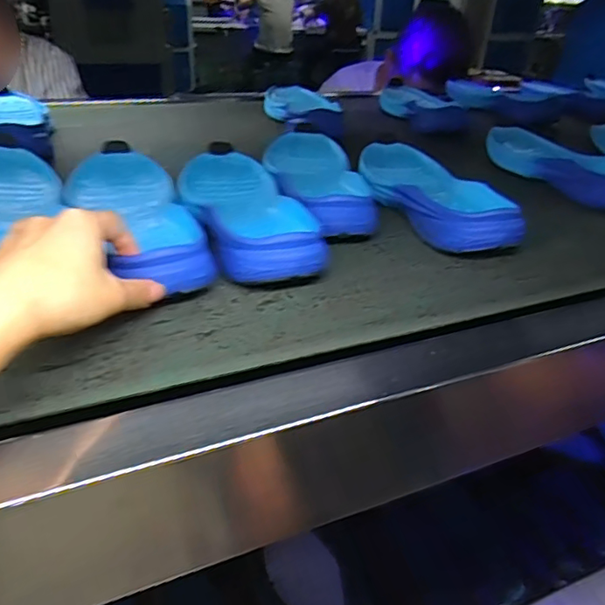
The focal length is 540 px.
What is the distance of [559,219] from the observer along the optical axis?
670 mm

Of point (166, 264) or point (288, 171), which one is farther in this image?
point (288, 171)

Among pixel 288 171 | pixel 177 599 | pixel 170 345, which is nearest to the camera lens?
pixel 170 345

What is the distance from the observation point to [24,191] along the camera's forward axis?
47.3 cm

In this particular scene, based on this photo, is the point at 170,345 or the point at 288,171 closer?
the point at 170,345

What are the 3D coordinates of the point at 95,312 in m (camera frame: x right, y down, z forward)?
(-0.111, 0.005, 0.290)

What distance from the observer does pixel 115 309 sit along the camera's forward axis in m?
0.304

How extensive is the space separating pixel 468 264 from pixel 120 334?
283mm

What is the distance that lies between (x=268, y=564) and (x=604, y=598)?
0.403m

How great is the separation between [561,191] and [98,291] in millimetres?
559

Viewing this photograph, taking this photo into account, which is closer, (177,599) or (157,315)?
(157,315)

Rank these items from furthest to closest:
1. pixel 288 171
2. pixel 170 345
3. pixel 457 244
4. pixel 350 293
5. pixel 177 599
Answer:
pixel 177 599 > pixel 288 171 > pixel 457 244 > pixel 350 293 > pixel 170 345

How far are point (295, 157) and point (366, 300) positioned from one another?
0.262 meters

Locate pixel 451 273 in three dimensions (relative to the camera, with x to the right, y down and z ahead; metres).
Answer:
(0.121, -0.024, 0.441)

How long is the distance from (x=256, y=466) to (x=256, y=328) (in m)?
0.256

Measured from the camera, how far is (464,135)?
0.784 metres

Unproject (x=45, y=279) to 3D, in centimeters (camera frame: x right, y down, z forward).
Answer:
(-12.6, -1.1, 26.4)

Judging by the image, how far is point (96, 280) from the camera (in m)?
0.293

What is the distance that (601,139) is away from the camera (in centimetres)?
81.5

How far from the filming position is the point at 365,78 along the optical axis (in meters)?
1.398

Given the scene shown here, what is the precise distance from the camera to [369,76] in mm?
1389

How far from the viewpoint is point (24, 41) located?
115.9cm

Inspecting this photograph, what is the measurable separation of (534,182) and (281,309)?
0.448 metres
